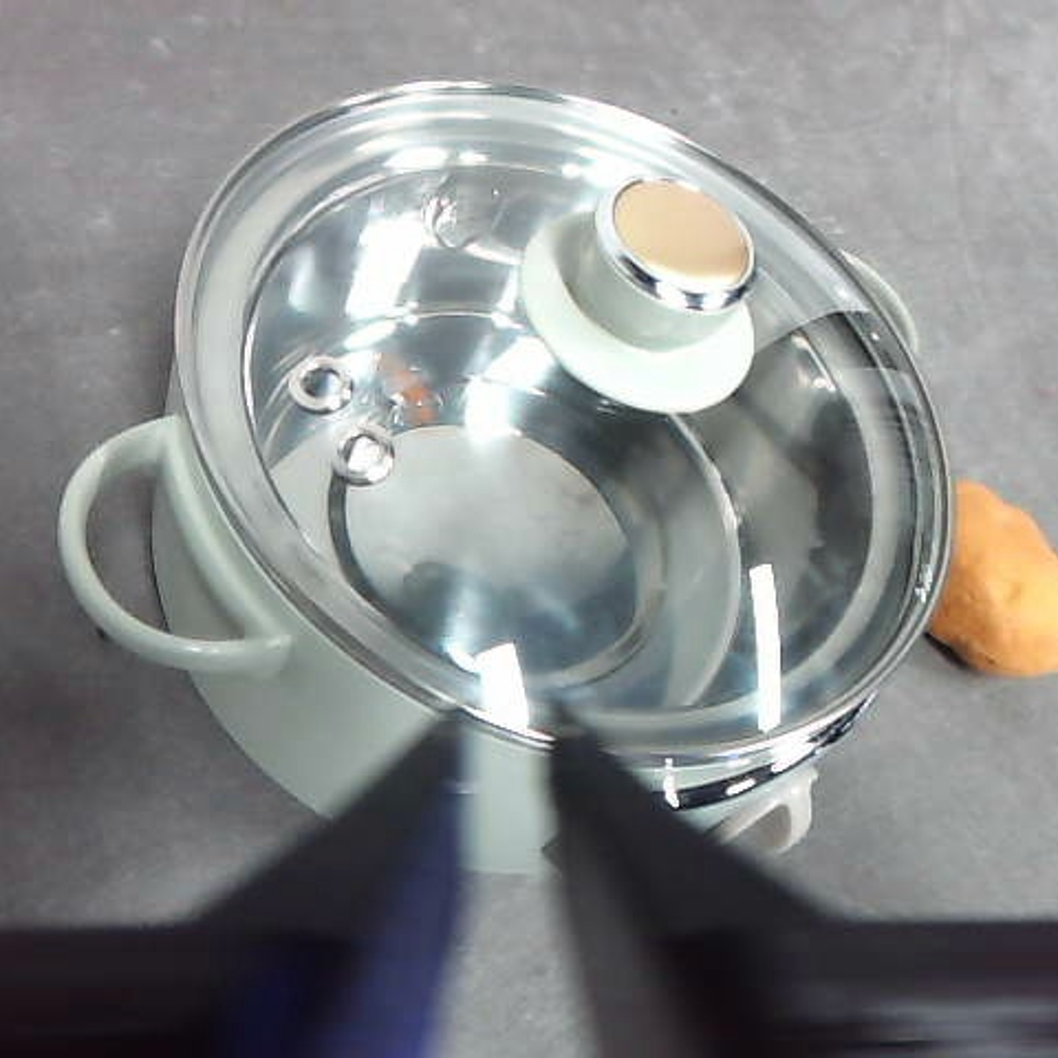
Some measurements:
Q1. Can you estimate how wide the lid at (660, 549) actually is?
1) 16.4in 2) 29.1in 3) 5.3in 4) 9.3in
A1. 4)

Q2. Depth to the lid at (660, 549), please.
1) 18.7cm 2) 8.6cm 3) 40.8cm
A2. 3)

